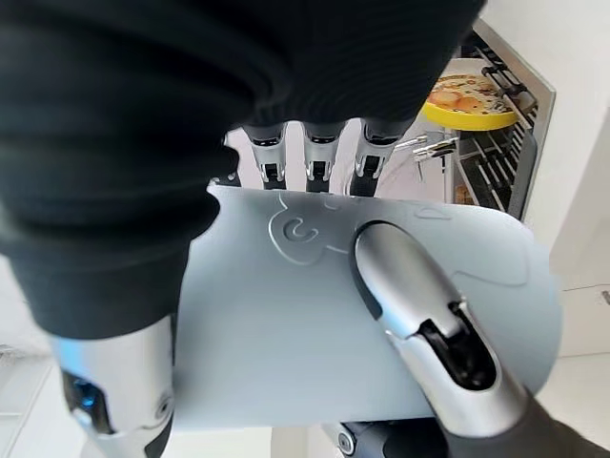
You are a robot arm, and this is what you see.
<question>At what distance from the camera does the point at <437, 343> appear, in meters? Format: JSON</question>
<answer>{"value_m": 0.074}</answer>
<question>Camera distance of the point at <581, 202>, in meters? Format: JSON</question>
<answer>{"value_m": 0.387}</answer>
<question>Give the depth of the point at <416, 204> relative to the camera. [meters] Format: JSON</question>
<answer>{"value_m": 0.126}</answer>
<question>How far is the point at <95, 385> away from the point at <303, 325>, in meters? Format: JSON</question>
<answer>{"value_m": 0.059}</answer>
